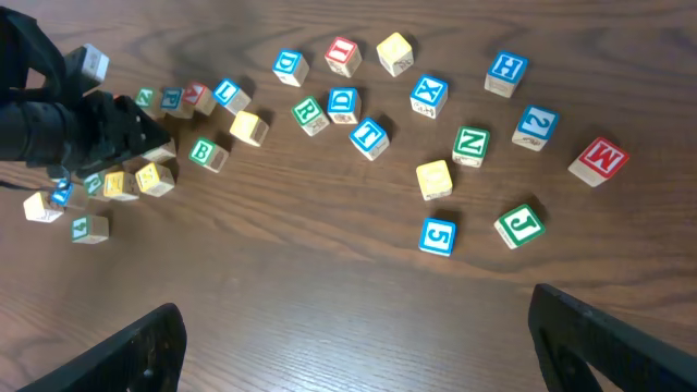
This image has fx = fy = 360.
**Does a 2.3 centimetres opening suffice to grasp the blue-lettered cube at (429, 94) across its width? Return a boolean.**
false

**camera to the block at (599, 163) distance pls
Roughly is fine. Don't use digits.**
thirty-two centimetres

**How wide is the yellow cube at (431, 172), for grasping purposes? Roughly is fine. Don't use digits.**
three centimetres

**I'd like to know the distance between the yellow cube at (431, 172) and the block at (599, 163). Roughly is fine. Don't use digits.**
fifteen centimetres

